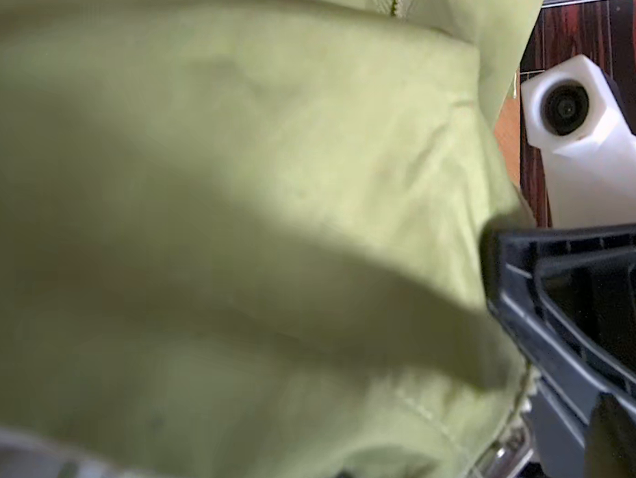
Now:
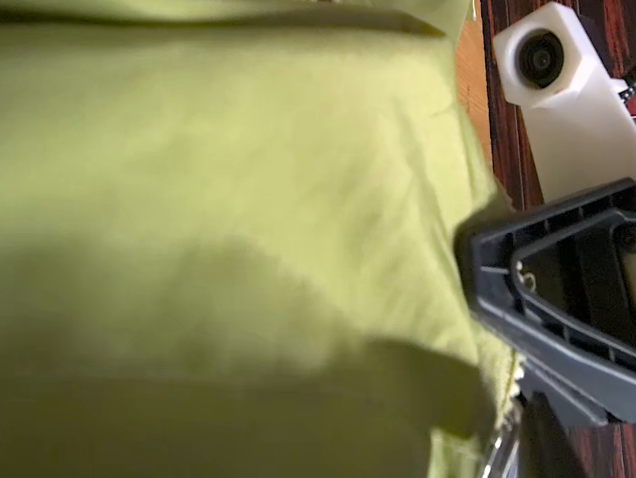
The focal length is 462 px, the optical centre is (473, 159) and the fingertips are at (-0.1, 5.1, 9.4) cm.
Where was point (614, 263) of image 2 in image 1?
[631, 303]
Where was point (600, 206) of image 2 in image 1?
[620, 241]
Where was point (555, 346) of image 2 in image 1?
[571, 363]
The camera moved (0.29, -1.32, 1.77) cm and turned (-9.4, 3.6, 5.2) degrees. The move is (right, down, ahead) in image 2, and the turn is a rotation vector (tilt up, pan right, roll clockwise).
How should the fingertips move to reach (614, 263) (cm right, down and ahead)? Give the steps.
In image 1: (631, 303)
Lens distortion: small, but non-square pixels can throw off triangulation
Depth ≈ 13.8 cm
Right of the camera ≈ 4.2 cm
Down from the camera ≈ 2.9 cm
From the fingertips = (right, down, depth) - fingertips = (4.2, 2.9, 13.8) - (-0.1, 5.1, 9.4) = (4.3, -2.2, 4.4) cm
Between the fingers? no
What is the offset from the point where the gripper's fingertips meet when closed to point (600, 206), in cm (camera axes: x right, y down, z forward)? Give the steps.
In image 1: (620, 241)
Lens distortion: small, but non-square pixels can throw off triangulation
Depth ≈ 13.9 cm
Right of the camera = (x - centre x) × depth / focal length = (600 - 473) × 13.9 / 462 = 3.8 cm
Down from the camera = (y - centre y) × depth / focal length = (206 - 159) × 13.9 / 462 = 1.4 cm
From the fingertips = (right, down, depth) - fingertips = (3.8, 1.4, 13.9) - (-0.1, 5.1, 9.4) = (3.9, -3.7, 4.5) cm
Between the fingers? no
